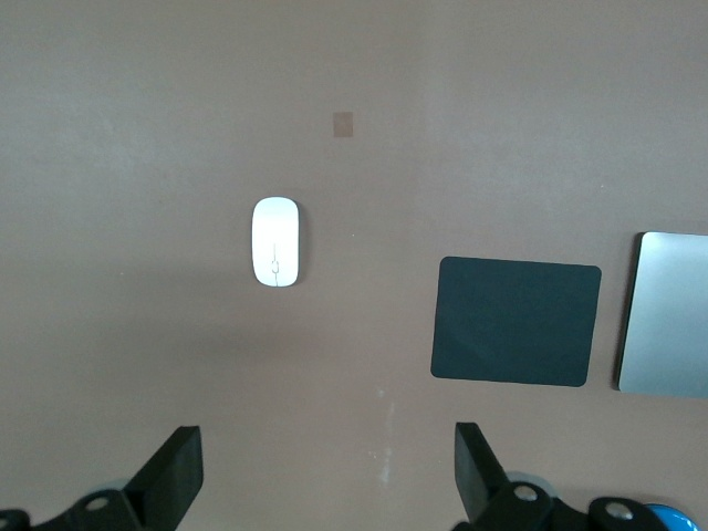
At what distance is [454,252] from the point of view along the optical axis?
21.61 inches

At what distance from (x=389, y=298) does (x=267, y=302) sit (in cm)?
16.1

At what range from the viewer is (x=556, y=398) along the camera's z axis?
22.55 inches

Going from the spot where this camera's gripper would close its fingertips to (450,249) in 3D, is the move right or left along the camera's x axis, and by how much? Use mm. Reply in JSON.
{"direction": "right", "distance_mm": 129}

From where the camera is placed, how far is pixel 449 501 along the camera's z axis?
1.962 feet

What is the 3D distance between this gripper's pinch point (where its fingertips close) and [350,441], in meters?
0.459

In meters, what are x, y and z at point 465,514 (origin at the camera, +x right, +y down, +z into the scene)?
(0.152, 0.345, 0.600)

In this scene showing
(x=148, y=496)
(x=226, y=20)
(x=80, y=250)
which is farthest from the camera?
(x=80, y=250)

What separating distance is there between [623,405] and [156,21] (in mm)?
775

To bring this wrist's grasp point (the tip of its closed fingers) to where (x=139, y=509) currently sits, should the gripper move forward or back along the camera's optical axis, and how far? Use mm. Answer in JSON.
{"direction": "back", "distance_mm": 54}

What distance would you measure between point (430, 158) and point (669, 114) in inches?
11.60

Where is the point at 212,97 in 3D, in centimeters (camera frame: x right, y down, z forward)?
(-17.9, -21.4, 52.9)

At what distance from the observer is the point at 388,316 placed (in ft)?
1.847

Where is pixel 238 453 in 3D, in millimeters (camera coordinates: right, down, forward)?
(-166, 255, 596)

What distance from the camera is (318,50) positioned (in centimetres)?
51.7

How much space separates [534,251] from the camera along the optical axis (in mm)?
546

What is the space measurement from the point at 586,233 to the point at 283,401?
1.487 feet

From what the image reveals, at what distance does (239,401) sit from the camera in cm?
58.5

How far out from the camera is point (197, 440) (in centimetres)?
14.9

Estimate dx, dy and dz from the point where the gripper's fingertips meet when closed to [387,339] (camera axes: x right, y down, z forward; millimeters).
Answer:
(50, 29, 403)

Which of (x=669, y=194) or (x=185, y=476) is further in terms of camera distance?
(x=669, y=194)

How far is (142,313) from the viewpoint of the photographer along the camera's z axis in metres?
0.571

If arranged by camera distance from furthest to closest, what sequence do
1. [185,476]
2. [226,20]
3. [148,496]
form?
[226,20] → [185,476] → [148,496]

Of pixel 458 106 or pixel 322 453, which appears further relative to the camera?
pixel 322 453

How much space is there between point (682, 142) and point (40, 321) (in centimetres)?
86.1

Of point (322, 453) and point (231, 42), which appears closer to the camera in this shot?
point (231, 42)

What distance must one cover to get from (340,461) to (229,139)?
1.491ft
